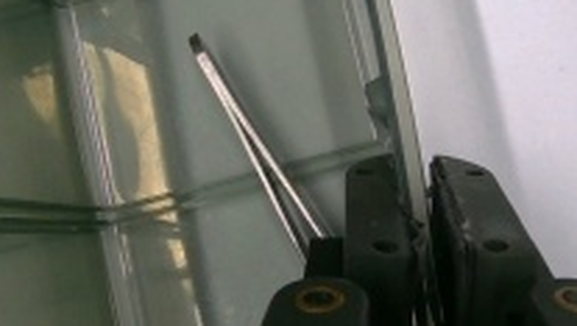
Question: From this vantage point, how far off is the point at [271, 4] (centimeters)? Round it. Reply in plain English.
Answer: In camera coordinates, the point at [271, 4] has a depth of 13 cm.

Question: Guess how far the point at [118, 104] is from the lens. [centimeters] Round it. Reply in plain English.
Answer: The camera is separated from the point at [118, 104] by 14 cm.

Question: How far is the point at [531, 93] located from the point at [190, 123] (centimeters)? Round it. Reply in plain English.
Answer: The direct distance between the point at [531, 93] and the point at [190, 123] works out to 7 cm.

Question: Distance of the point at [271, 4] relative to the point at [118, 104] (centimeters)? Round it. Reply in plain English.
Answer: distance from the point at [118, 104] to the point at [271, 4] is roughly 4 cm

Question: How far would I have to move to get from the point at [260, 235] to the point at [224, 324] in a straight line (centimeters)? Round it. Reply in plain English.
Answer: A straight line from the point at [260, 235] to the point at [224, 324] would be 2 cm long.

